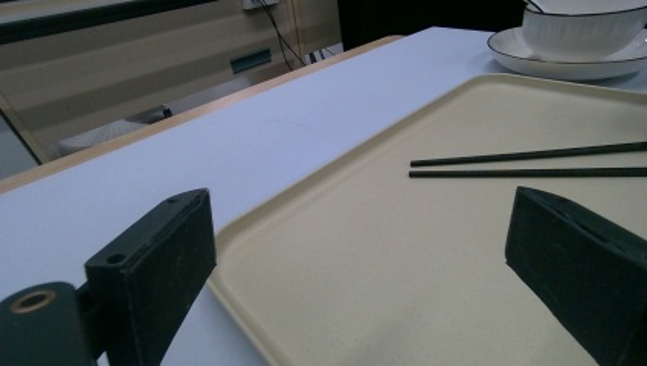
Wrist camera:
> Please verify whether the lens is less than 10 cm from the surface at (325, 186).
No.
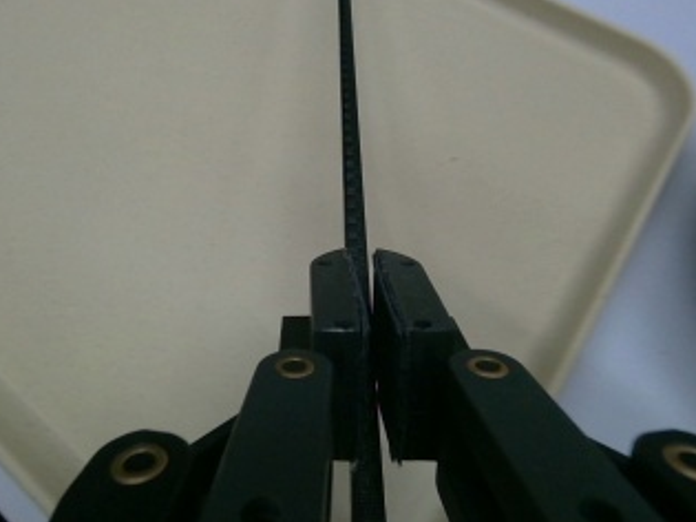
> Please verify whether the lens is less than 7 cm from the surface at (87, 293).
No.
